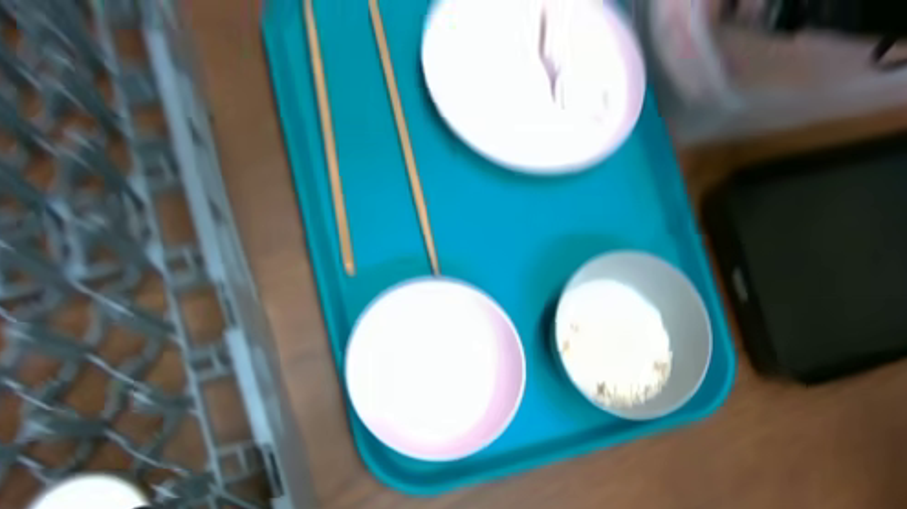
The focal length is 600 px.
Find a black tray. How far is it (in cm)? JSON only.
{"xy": [878, 264], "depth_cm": 52.4}
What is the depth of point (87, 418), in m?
0.369
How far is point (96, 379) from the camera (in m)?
0.395
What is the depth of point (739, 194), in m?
0.512
